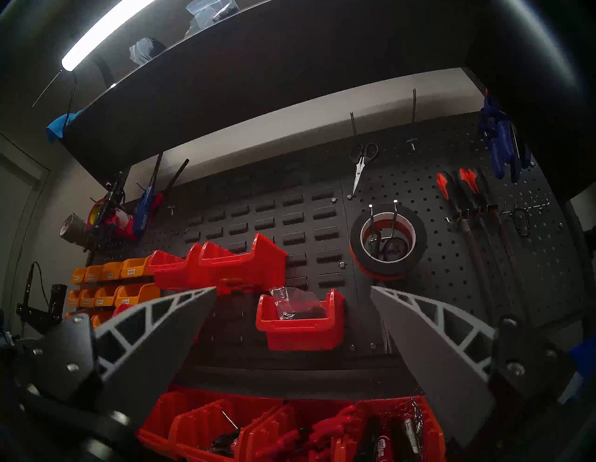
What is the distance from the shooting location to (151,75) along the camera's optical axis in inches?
21.28

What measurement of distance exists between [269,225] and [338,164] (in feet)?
0.74

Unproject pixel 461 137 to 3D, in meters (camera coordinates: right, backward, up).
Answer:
(0.390, -0.472, 0.214)

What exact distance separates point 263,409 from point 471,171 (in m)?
0.59

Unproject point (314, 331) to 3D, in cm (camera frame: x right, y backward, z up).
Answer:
(2.4, -26.5, -12.2)

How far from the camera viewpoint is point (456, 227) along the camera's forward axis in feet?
1.32

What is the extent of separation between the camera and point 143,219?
0.56m

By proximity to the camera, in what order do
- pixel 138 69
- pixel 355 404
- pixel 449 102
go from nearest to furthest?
1. pixel 355 404
2. pixel 138 69
3. pixel 449 102

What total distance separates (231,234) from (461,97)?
0.85 metres

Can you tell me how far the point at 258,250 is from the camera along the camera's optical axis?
13.79 inches

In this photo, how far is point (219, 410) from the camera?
0.32 meters

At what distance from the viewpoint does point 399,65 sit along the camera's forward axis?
0.56 metres

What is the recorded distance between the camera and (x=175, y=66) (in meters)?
0.53

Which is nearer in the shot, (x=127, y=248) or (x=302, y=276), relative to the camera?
(x=302, y=276)

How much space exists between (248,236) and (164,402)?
0.37m

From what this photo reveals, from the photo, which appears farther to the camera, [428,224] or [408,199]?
[408,199]

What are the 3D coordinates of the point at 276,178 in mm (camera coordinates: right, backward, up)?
(-47, -595, 135)

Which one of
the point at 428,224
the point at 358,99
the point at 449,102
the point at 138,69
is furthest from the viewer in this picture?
the point at 358,99

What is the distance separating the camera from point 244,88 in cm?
61.9

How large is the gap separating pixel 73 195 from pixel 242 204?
65.00 inches

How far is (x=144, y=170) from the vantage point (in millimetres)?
1051

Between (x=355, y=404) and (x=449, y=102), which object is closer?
(x=355, y=404)

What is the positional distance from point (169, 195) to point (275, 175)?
15.06 inches
